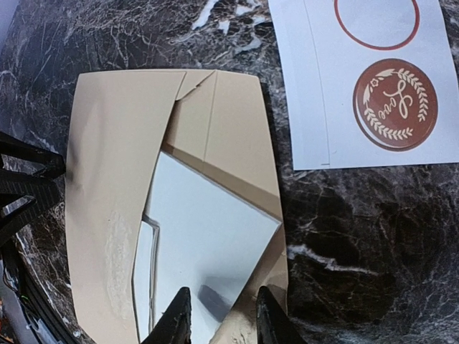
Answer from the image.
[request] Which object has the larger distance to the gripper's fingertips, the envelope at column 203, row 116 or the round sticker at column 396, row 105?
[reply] round sticker
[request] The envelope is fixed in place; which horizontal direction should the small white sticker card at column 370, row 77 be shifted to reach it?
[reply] left
